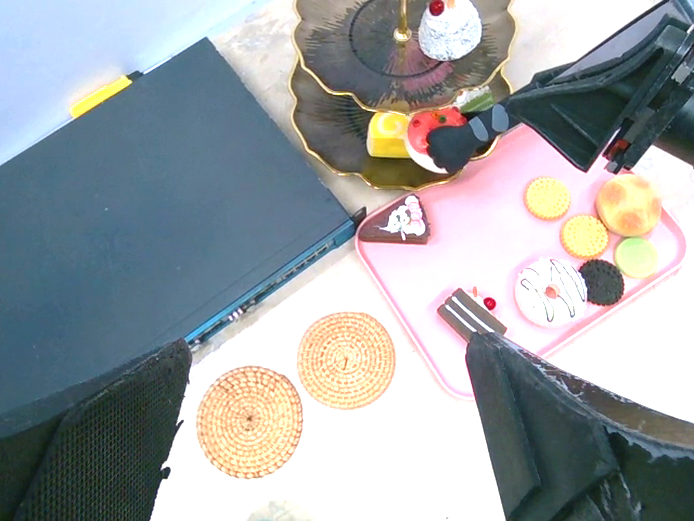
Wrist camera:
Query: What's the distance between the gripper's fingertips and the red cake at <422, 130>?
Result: ~32.9cm
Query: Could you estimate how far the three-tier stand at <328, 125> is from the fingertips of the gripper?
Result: ~41.9cm
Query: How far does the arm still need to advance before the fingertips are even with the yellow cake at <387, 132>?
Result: ~35.4cm
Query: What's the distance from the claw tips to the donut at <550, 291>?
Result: ~37.1cm
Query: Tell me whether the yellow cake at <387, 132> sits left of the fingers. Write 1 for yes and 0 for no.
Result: 0
